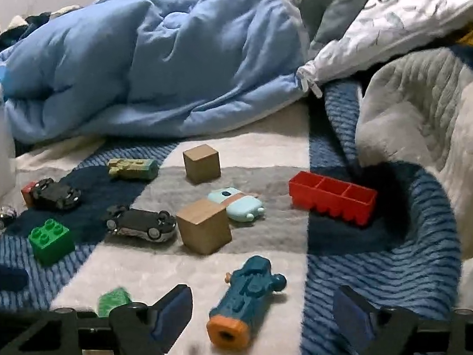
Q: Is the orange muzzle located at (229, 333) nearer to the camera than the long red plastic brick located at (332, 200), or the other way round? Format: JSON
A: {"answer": "orange muzzle"}
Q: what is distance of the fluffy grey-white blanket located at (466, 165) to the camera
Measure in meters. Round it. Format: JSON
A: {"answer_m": 0.18}
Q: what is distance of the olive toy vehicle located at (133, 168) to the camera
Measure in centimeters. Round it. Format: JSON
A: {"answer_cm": 34}
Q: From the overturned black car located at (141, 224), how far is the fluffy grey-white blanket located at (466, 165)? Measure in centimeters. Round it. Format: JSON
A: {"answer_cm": 24}
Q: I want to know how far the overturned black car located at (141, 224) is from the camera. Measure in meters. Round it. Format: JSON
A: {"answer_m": 0.25}
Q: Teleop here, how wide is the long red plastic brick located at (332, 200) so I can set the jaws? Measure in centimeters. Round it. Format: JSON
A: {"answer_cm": 3}
